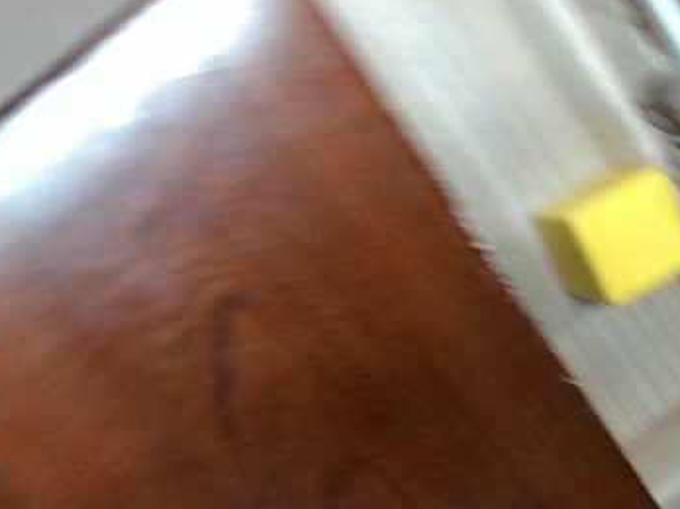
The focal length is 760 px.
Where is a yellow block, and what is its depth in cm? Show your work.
Position in the image: (618, 237)
Opposite edges: (594, 186), (647, 293)
Size in pixels = √((647 - 594)² + (293 - 186)²) = 119 px
Actual size ≈ 6.8 cm
Distance from the camera = focal length × actual size / size in pixels = 760 × 6.8 / 119 = 43.4 cm
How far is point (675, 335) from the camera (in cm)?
48.4
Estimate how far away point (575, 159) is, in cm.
46.4
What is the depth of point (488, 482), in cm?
32.8
